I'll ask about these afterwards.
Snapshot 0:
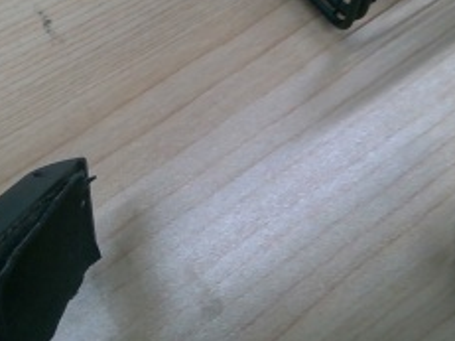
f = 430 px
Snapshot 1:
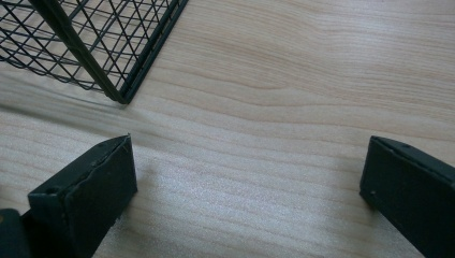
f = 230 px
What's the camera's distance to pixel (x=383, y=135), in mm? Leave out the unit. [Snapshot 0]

118

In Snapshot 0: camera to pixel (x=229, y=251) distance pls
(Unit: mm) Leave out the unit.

112

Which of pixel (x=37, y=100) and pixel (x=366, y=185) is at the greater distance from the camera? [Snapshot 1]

pixel (x=37, y=100)

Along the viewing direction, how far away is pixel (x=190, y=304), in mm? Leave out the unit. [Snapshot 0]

109

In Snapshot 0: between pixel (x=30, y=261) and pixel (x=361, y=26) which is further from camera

pixel (x=361, y=26)

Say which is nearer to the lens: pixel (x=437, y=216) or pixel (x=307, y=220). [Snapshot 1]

pixel (x=437, y=216)

